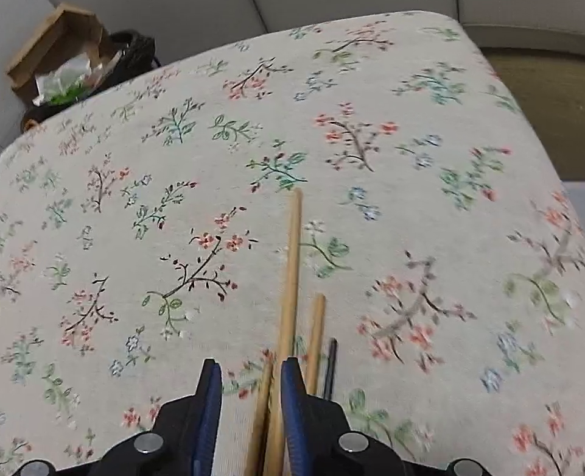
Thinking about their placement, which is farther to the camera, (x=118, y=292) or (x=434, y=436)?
(x=118, y=292)

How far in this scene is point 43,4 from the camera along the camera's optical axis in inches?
22.03

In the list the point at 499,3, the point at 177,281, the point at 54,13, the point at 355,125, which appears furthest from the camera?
the point at 499,3

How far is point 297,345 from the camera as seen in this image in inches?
6.93

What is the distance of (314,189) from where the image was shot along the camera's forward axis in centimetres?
21.8

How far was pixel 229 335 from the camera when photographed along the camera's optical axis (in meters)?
0.19

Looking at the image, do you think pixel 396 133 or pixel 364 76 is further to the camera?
pixel 364 76

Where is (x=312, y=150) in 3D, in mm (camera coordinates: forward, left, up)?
(233, -13, 55)

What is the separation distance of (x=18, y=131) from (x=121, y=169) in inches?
18.04

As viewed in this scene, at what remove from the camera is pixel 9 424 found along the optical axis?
7.54 inches

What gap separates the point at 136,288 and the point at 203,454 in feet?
0.55

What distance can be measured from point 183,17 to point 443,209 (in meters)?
0.72

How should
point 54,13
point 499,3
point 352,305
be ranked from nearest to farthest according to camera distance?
point 352,305, point 54,13, point 499,3

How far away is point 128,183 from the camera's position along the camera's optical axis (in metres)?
0.27

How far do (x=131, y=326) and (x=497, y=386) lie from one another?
0.659ft

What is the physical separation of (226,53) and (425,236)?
25.2 centimetres

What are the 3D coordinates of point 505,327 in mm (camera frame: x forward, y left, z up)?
(152, -101, -38)

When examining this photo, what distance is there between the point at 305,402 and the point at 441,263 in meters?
0.11

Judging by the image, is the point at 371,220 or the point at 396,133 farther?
the point at 396,133

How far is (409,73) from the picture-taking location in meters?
0.24

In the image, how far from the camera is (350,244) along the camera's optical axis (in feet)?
0.64

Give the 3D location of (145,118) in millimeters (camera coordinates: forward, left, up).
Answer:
(302, 126, 109)

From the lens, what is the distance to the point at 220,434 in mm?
162
